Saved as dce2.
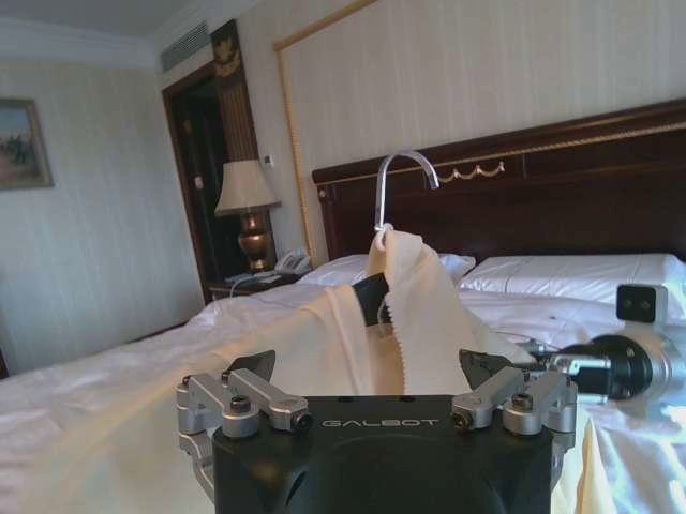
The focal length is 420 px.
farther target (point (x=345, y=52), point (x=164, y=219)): point (x=164, y=219)
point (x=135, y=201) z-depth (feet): 12
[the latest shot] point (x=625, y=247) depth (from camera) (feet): 5
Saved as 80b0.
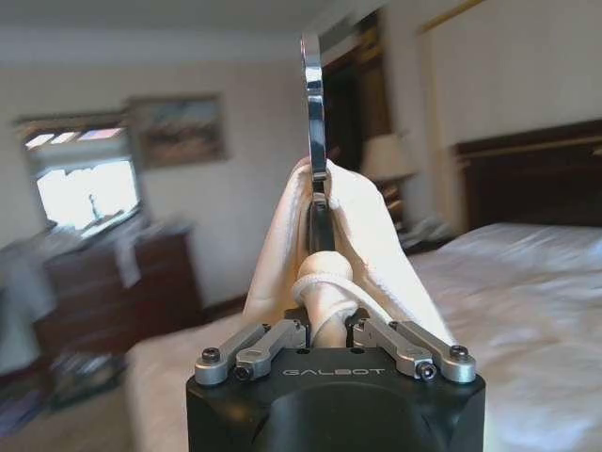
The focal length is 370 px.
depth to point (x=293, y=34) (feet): 12
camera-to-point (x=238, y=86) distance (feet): 11
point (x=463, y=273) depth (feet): 5
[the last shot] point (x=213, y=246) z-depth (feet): 11
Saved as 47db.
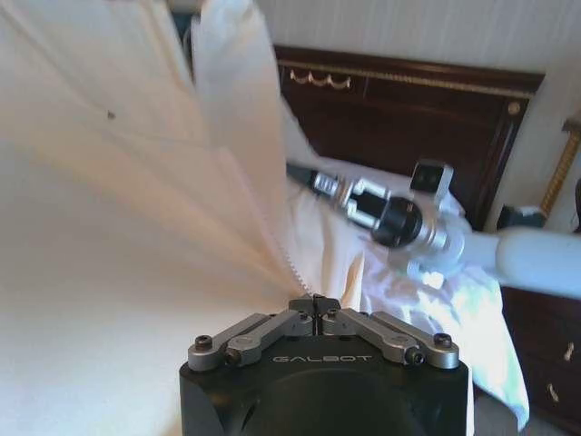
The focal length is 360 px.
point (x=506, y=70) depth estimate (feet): 5
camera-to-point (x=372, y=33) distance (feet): 6
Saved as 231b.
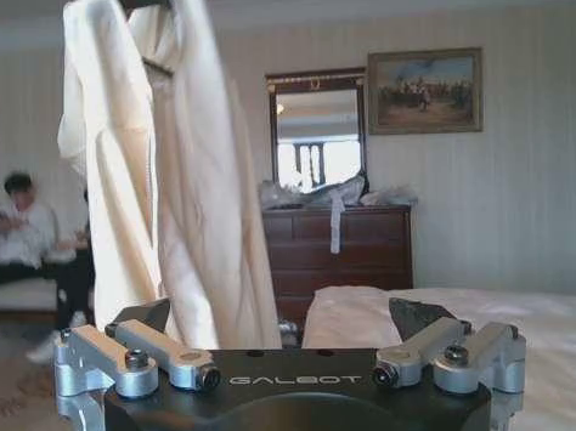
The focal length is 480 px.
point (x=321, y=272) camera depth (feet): 11
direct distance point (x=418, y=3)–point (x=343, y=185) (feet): 5
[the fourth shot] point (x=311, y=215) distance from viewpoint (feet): 11
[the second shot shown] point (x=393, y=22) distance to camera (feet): 9
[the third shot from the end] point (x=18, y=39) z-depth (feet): 9
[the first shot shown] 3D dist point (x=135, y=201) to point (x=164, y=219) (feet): 1
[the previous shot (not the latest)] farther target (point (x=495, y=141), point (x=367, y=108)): point (x=367, y=108)
